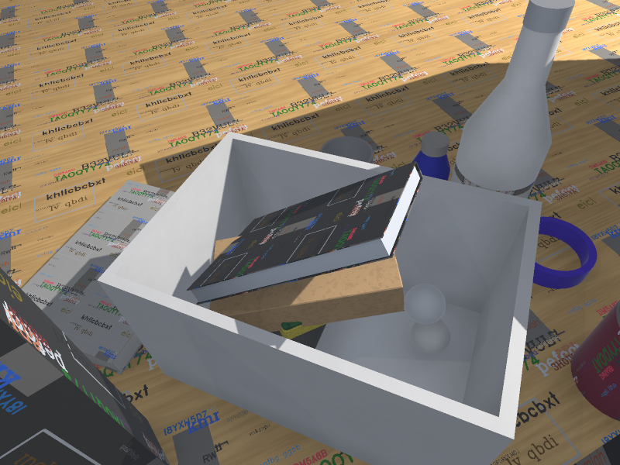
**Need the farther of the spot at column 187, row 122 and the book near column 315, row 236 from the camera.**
The spot at column 187, row 122

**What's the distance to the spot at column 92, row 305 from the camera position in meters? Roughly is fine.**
0.49m

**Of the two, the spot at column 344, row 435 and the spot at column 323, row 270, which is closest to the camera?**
The spot at column 323, row 270

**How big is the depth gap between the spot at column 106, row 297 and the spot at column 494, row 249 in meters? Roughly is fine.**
0.09m

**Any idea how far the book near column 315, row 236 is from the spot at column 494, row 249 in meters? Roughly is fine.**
0.19m

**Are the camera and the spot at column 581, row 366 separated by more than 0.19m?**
Yes

